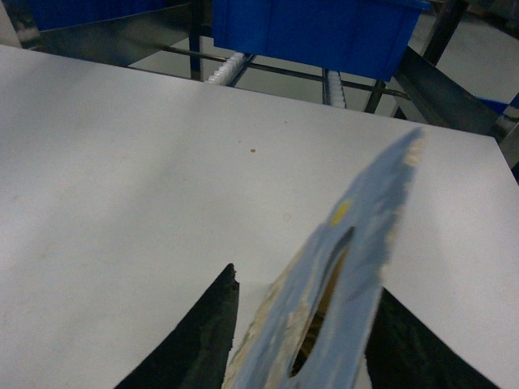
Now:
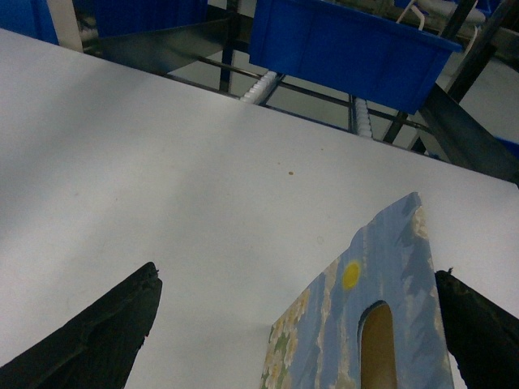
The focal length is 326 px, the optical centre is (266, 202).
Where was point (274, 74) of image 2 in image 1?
[241, 55]
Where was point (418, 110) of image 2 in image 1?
[394, 76]
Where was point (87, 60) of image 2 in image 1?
[26, 55]
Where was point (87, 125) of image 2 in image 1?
[27, 123]
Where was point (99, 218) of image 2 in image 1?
[41, 220]
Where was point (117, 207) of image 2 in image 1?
[61, 207]
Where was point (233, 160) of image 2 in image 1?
[190, 144]
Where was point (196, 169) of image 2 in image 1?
[149, 157]
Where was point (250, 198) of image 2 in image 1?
[209, 181]
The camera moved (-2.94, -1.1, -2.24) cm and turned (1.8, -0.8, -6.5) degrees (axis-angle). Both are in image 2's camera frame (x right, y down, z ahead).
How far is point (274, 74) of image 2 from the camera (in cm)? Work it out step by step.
Match in image 1: (241, 55)
Lens distortion: small
Without the rotation = (241, 55) rotated by (-1.8, 0.8, 6.5) degrees = (262, 66)
Disparity in x = 262 − 274 = -12 px
Pixels from centre = 262 − 266 = -4 px
Depth = (focal length × move right − pixels from centre × move ahead) / disparity = (326 × (-2.94) − (-4) × (-2.24)) / (-12) = (-958.44 − 8.96) / (-12) = -967.4 / (-12) = 80.6 cm
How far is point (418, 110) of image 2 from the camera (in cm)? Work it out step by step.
Match in image 1: (394, 76)
Lens distortion: small
Without the rotation = (394, 76) rotated by (-1.8, 0.8, 6.5) degrees = (411, 102)
Disparity in y = 102 − 110 = -8 px, too small to triangulate
Estimated depth ≈ 88.0 cm
